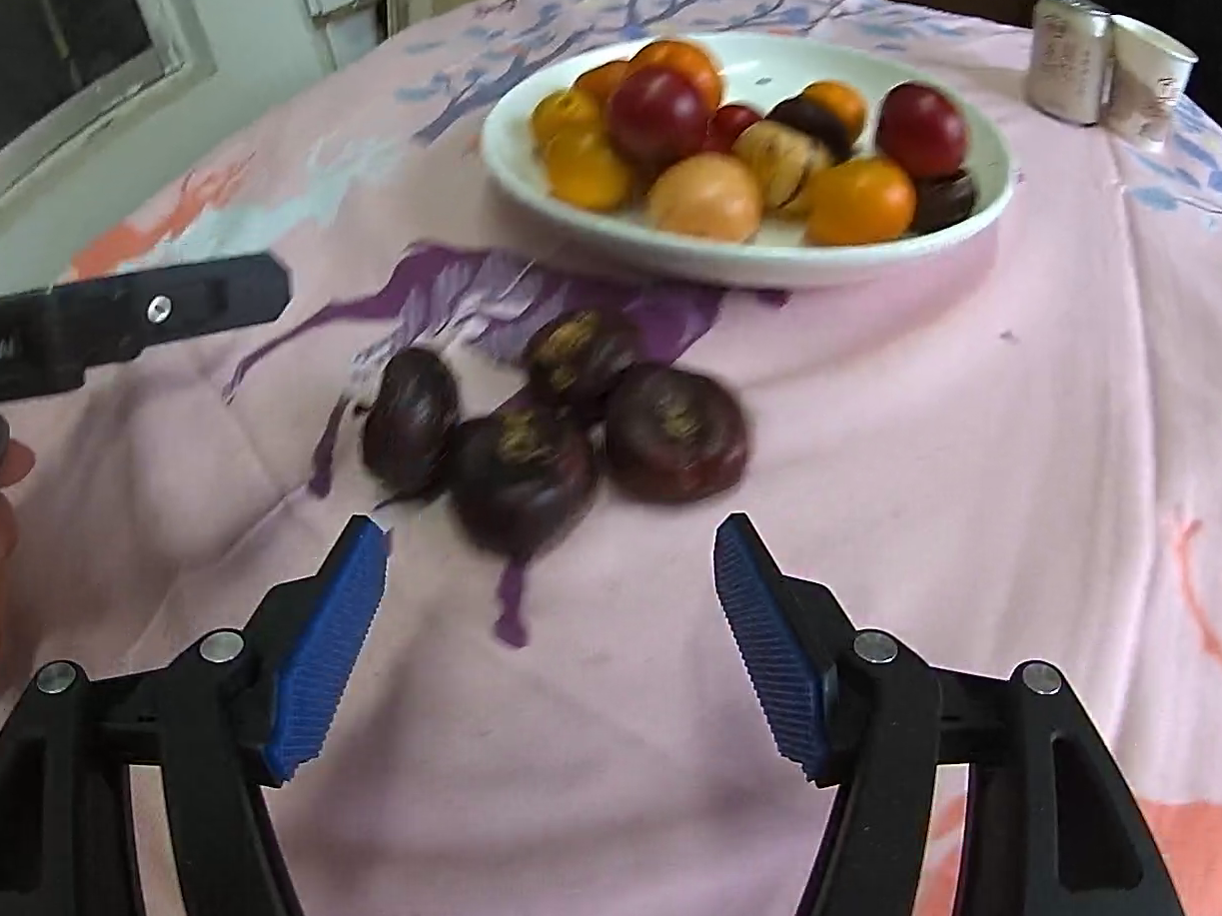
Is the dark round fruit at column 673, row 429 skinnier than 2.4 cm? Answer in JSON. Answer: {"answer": false}
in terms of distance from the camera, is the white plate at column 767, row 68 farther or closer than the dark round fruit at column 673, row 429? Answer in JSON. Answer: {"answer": "farther"}
